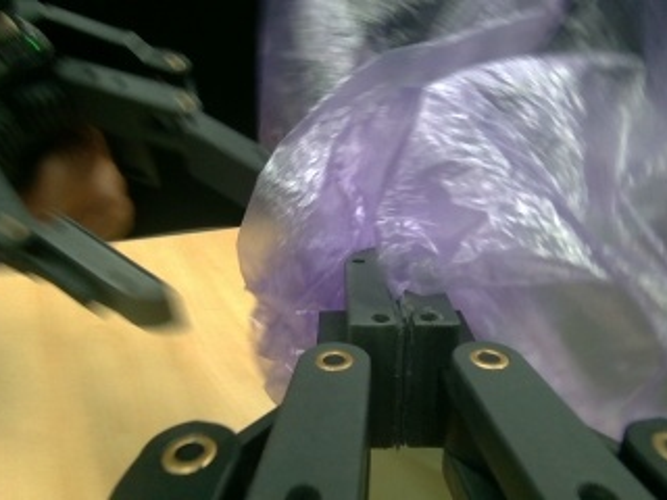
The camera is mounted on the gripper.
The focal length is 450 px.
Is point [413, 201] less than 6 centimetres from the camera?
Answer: No
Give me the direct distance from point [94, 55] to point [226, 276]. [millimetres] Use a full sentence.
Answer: The straight-line distance between point [94, 55] and point [226, 276] is 364 millimetres.
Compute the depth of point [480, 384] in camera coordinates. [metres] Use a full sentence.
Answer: Point [480, 384] is at a depth of 0.064 metres.
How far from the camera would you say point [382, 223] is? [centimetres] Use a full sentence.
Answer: Measured from the camera, point [382, 223] is 12.1 centimetres away.
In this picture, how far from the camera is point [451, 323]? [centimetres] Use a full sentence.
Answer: The camera is separated from point [451, 323] by 8.1 centimetres.
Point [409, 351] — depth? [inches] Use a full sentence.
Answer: The distance from the camera to point [409, 351] is 3.2 inches.
